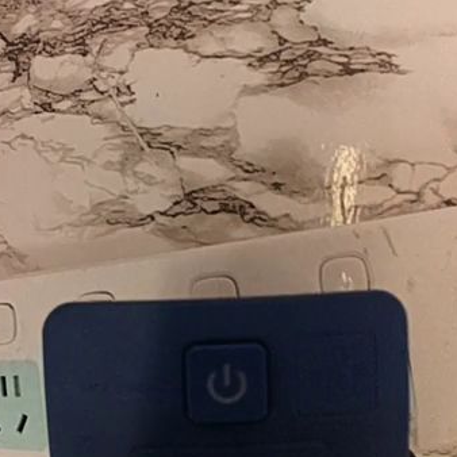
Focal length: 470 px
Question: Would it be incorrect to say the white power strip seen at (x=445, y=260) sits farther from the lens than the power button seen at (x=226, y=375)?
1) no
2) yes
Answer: 1

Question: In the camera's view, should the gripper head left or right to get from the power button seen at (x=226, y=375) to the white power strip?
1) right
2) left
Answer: 1

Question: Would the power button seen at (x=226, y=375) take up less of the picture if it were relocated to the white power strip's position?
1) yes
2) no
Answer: 1

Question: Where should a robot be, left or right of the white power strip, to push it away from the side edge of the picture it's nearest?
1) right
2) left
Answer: 1

